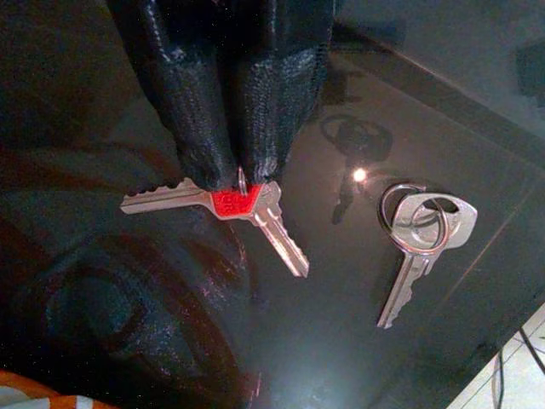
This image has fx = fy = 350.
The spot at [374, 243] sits 15.0 centimetres from the camera.
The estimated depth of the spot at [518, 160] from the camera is 12.9 centimetres.
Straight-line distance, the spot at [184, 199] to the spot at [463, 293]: 13.5 centimetres.
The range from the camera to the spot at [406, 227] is 12.0 centimetres.
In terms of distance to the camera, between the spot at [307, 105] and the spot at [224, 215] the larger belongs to the spot at [224, 215].
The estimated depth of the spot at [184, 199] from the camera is 12.2 centimetres.
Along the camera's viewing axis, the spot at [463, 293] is 16.1 centimetres out.
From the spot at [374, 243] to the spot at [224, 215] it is 7.4 centimetres.
